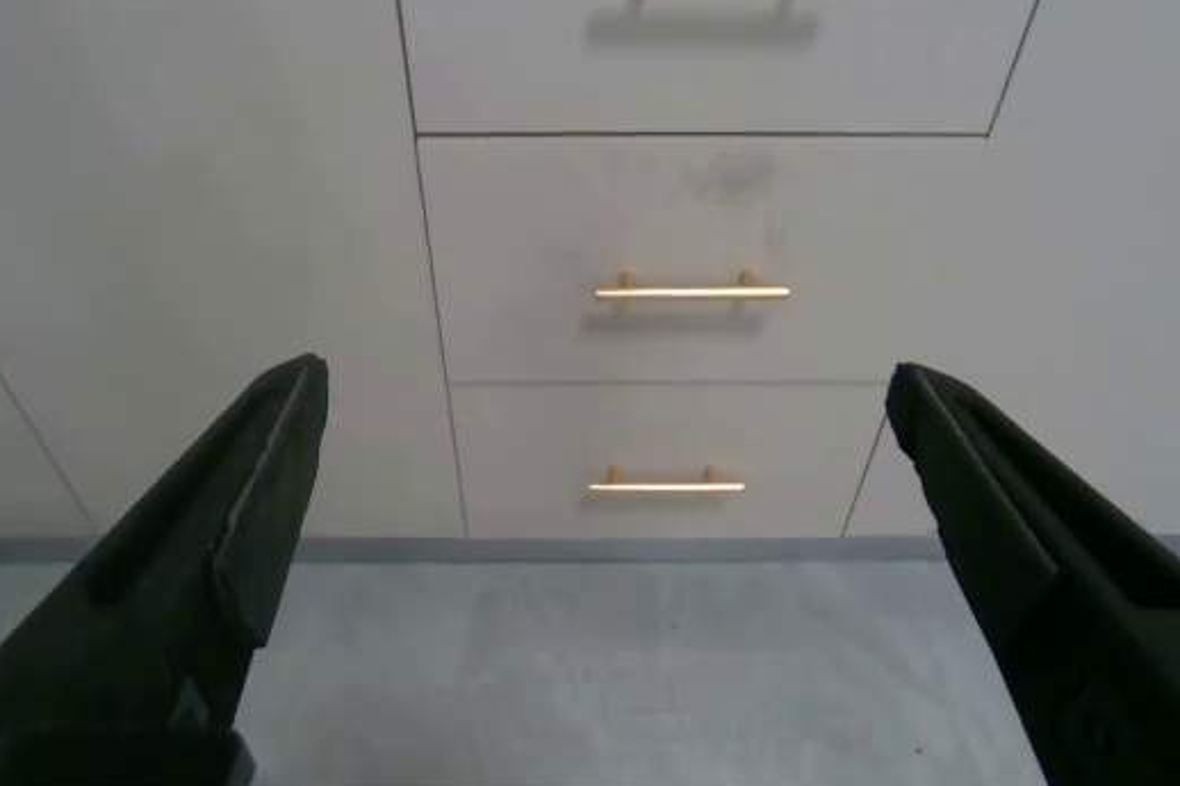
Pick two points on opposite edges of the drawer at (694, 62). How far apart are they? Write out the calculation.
Real size ≈ 41.5 cm
Opposite edges: (411, 62), (1010, 62)
Apparent size = 1010 − 411 = 599 px
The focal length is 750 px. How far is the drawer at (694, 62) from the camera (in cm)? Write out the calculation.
Distance = focal length × real size ÷ apparent size = 750 × 41.5 ÷ 599 = 52.0 cm
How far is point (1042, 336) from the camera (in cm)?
68.2
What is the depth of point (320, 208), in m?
0.58
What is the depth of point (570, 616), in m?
0.84
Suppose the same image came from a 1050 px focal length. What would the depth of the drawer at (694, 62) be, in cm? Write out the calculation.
Distance = focal length × real size ÷ apparent size = 1050 × 41.5 ÷ 599 = 72.7 cm
